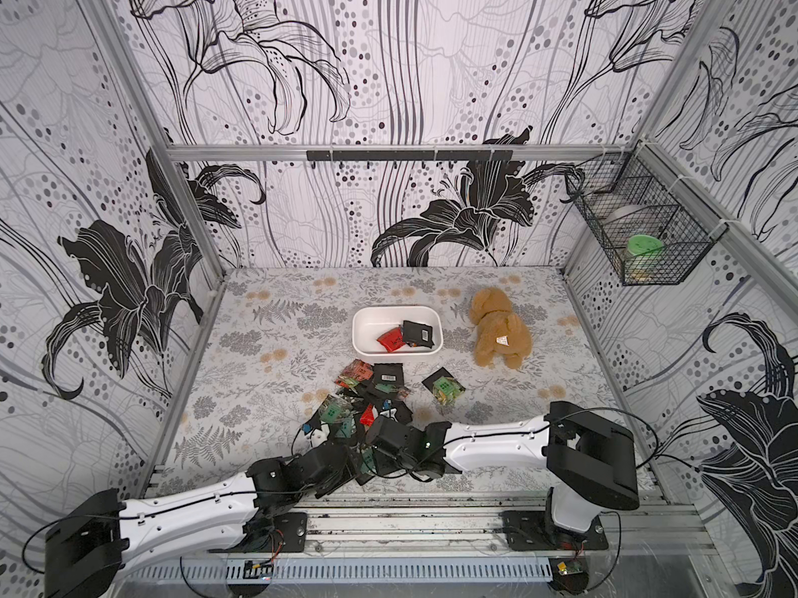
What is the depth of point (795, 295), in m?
0.57
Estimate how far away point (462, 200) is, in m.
1.08
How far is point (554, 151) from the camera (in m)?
0.95
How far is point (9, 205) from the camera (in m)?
0.55
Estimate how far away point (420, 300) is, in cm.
115.9
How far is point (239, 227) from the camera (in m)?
1.13
